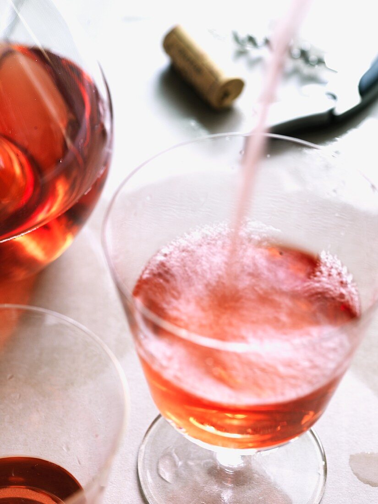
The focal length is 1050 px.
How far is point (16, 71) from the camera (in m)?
0.38
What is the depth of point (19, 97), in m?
0.38
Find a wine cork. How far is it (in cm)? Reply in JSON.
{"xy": [201, 70], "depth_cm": 46.8}
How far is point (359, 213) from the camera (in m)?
0.35
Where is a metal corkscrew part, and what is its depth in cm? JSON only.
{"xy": [295, 49], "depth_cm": 50.0}
